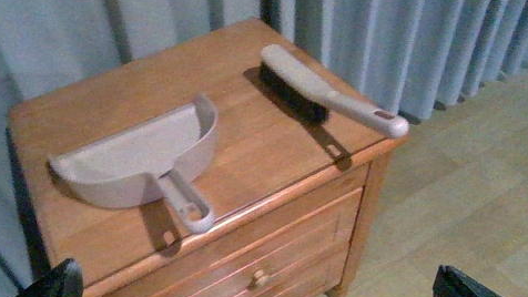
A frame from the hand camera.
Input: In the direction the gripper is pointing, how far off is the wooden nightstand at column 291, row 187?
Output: 38.6 centimetres.
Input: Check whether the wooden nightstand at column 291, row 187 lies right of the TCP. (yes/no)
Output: yes
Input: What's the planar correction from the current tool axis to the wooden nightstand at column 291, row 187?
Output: Right 8.0 centimetres and down 20.2 centimetres.
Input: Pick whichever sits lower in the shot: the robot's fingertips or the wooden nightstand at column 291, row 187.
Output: The robot's fingertips.
